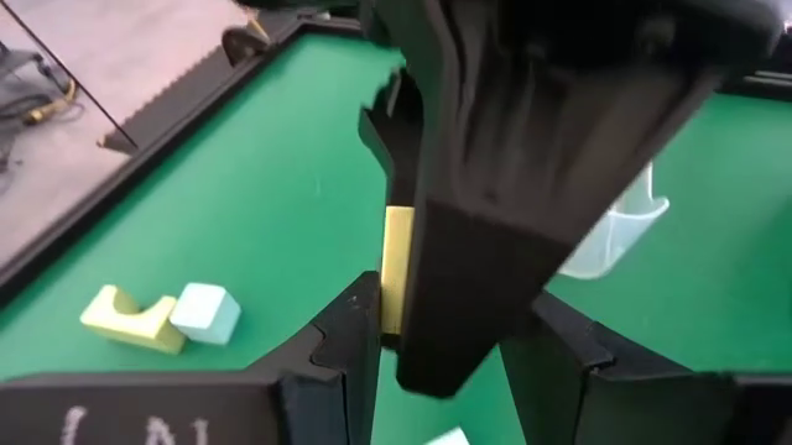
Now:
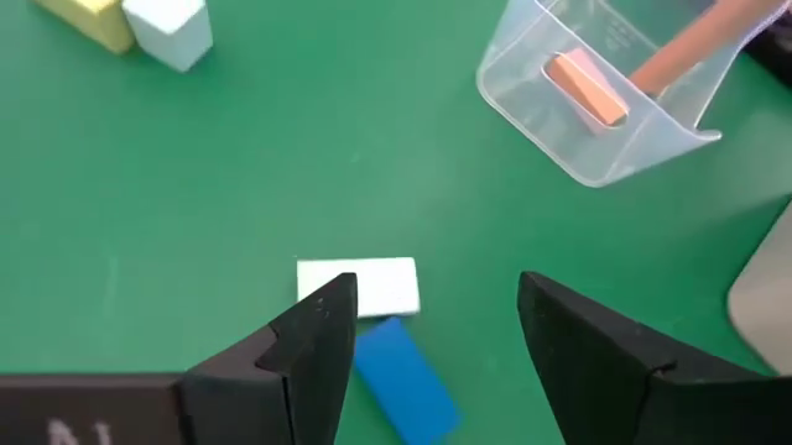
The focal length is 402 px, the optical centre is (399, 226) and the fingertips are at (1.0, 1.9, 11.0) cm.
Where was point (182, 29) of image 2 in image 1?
[215, 317]
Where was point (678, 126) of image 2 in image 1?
[633, 217]
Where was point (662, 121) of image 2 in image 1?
[622, 219]
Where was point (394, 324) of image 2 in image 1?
out of view
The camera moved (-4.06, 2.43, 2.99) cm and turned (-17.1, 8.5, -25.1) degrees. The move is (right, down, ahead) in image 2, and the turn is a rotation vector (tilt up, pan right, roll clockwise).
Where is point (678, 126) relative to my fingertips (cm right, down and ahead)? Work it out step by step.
Same point in image 1: (633, 217)
Lens distortion: small
With the camera's turn undone = (633, 217) rotated by (17.1, -8.5, 25.1) degrees = (571, 186)
Shift in x = 571 - 678 = -107 px
Pixels from centre = 571 - 399 = 172 px
Depth = (focal length * move right - pixels from centre * move ahead) / shift = (402 * (-4.06) - 172 * 2.99) / (-107) = (-1632.12 - 514.28) / (-107) = -2146.4 / (-107) = 20.1 cm
Right of the camera: about 14.2 cm
Down from the camera: about -5.0 cm
Offset = (right, down, depth) - fingertips = (14.2, -5.0, 20.1) - (1.0, 1.9, 11.0) = (13.2, -6.9, 9.1) cm
Is that point where the fingertips would close? no
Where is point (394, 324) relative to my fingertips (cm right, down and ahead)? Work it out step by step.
Same point in image 1: out of view, so can't triangulate
Depth by eye: about 19.6 cm
Right of the camera = (x - centre x) * depth / focal length = (394 - 399) * 19.6 / 402 = -0.2 cm
Down from the camera = (y - centre y) * depth / focal length = (324 - 226) * 19.6 / 402 = 4.8 cm
Offset = (right, down, depth) - fingertips = (-0.2, 4.8, 19.6) - (1.0, 1.9, 11.0) = (-1.2, 2.9, 8.6) cm
Is that point where the fingertips would close? no
